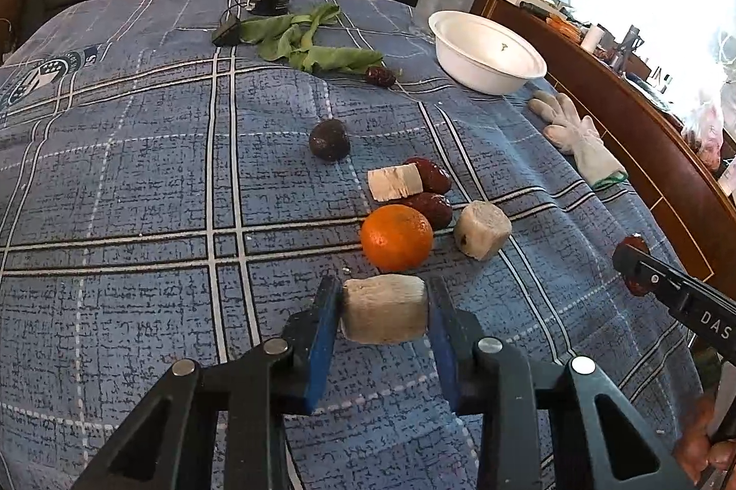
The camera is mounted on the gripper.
Query: Does the dark round fruit fit in 10 millimeters of space side to side?
Result: no
Query: Which of the dark round fruit and the white bowl is at the front, depth-wise? Reply in plain English.
Result: Should be the dark round fruit.
